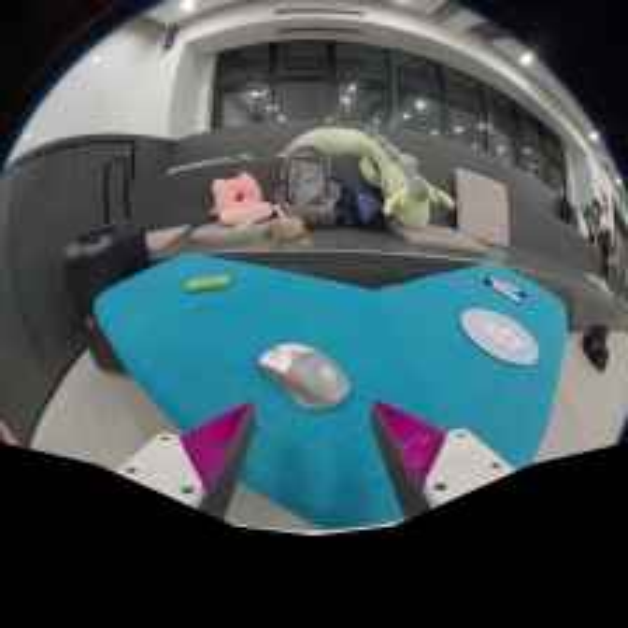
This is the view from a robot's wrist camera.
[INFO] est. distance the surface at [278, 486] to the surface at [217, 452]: 0.13 m
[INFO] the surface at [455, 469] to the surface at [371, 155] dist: 1.39 m
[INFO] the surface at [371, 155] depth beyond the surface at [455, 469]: 1.02 m
